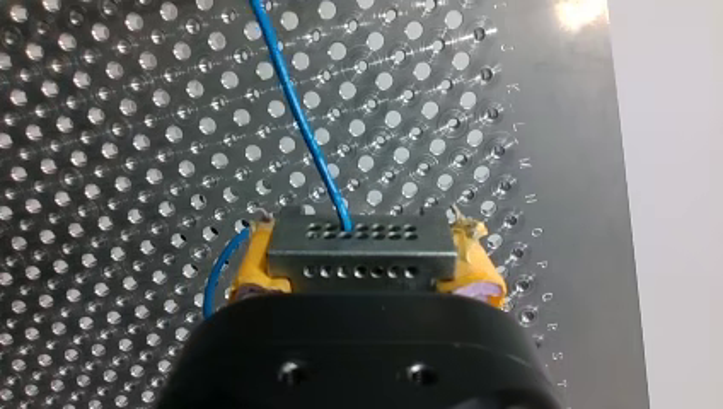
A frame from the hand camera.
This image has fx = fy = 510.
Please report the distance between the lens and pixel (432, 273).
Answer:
118 millimeters
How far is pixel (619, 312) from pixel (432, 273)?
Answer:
227 millimeters
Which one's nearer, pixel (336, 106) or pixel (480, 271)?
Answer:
Pixel (480, 271)
